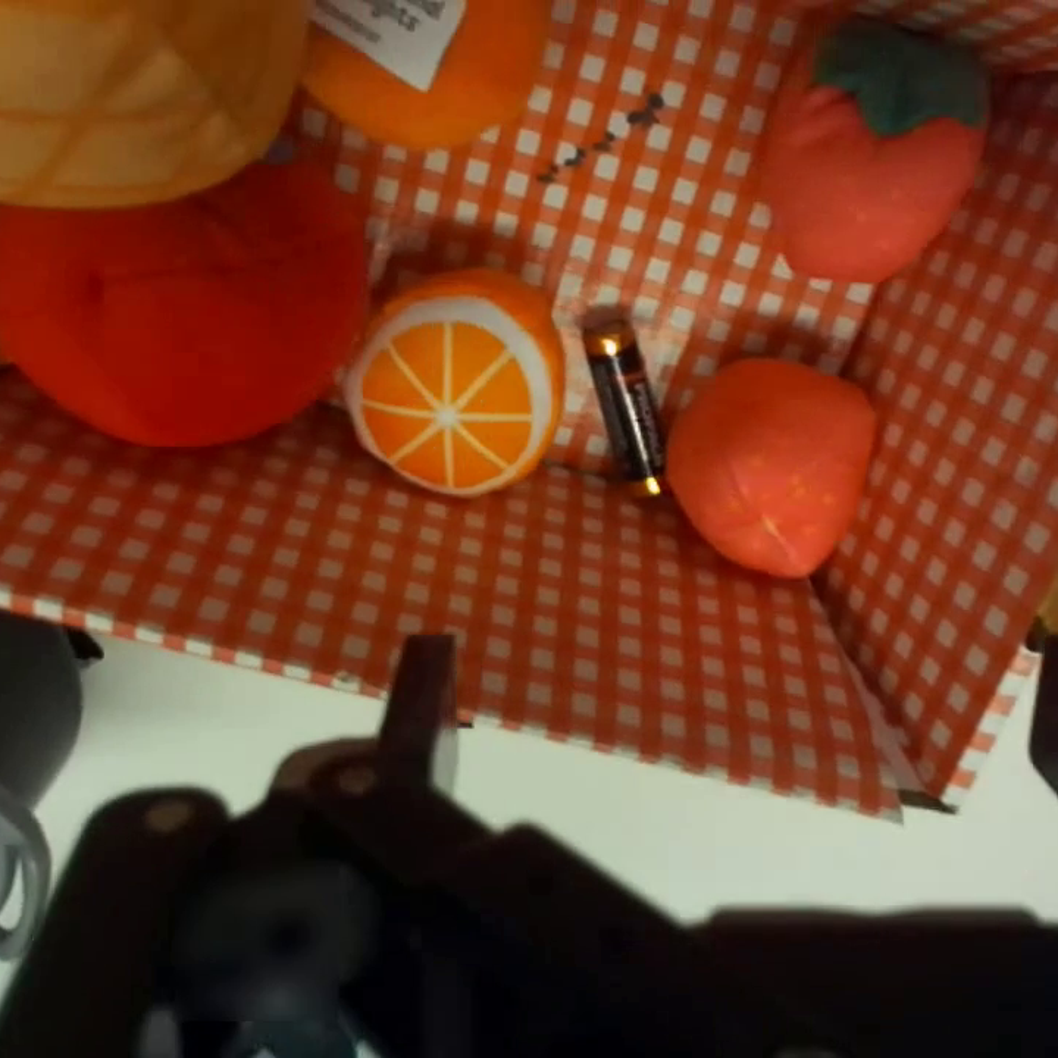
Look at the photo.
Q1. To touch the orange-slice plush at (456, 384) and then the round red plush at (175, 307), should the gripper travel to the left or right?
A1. Left.

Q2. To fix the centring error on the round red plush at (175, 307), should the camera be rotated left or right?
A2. Left.

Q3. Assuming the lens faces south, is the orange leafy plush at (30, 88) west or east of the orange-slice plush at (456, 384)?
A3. East.

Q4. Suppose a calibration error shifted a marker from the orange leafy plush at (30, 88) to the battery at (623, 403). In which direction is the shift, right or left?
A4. Right.

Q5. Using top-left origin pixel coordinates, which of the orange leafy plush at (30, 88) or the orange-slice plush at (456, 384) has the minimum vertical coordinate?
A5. The orange leafy plush.

